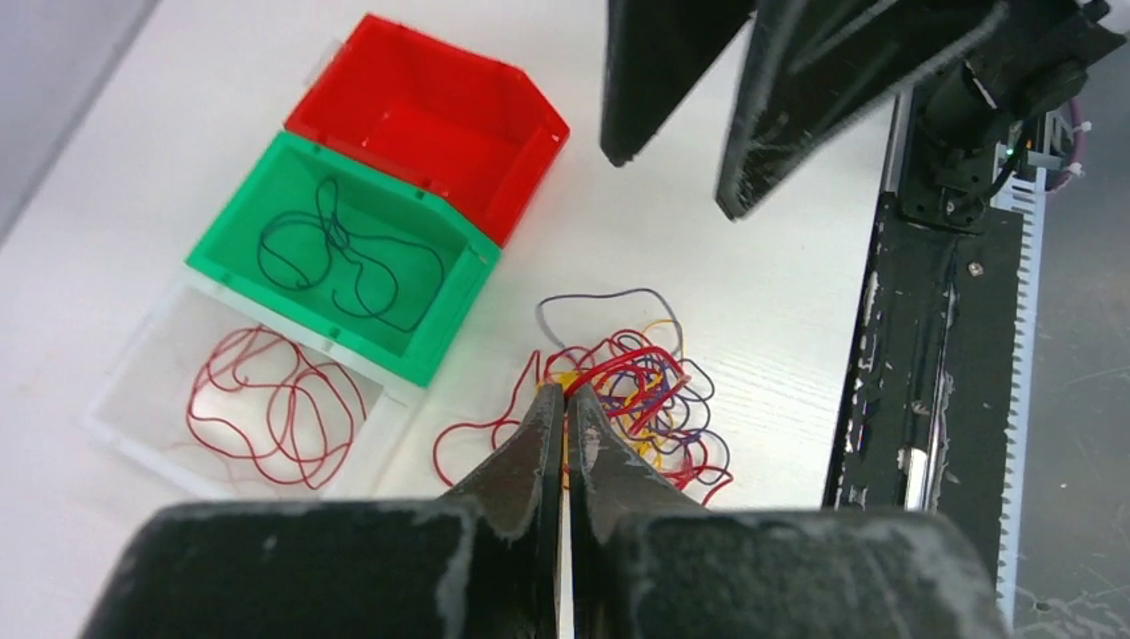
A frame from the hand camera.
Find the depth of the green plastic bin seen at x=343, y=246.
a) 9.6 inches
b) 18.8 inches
b)
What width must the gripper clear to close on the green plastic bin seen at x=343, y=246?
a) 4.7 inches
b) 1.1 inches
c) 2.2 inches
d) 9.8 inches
a)
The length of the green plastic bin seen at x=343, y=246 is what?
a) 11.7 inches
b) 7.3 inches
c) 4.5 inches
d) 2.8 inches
b)
